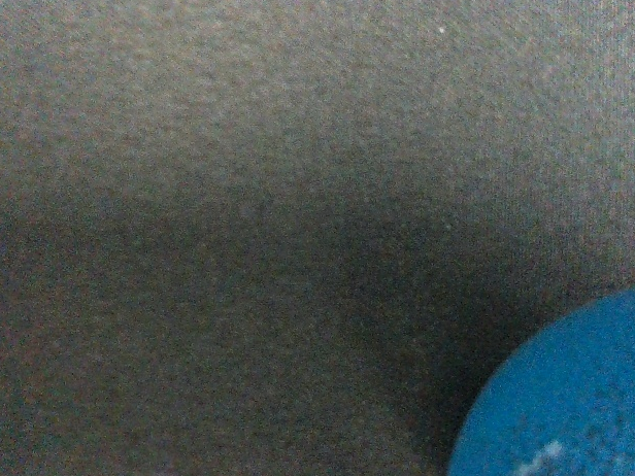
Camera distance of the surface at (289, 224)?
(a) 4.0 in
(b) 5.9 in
a
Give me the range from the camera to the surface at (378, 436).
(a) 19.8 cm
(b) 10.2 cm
b
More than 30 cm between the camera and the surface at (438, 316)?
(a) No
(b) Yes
a
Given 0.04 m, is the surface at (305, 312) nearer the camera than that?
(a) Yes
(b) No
b
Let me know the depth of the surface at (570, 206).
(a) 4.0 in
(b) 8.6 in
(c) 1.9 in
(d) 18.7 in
a
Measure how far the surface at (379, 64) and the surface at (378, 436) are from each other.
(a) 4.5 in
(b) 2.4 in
b
